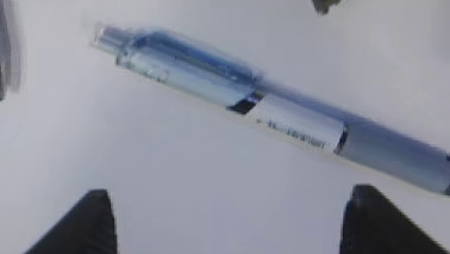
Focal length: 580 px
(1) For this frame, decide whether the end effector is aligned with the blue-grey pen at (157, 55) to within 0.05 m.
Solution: Yep
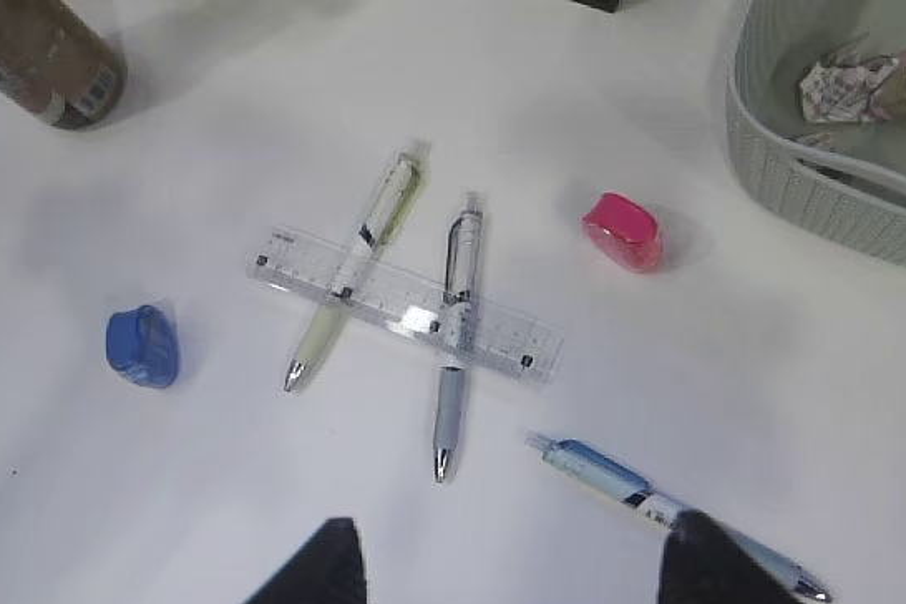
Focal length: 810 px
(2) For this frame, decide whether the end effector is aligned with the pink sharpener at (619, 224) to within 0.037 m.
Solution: Nope
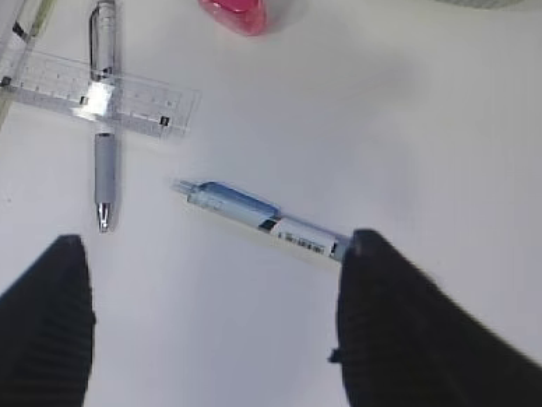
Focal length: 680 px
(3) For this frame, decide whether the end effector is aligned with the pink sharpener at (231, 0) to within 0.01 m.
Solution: Nope
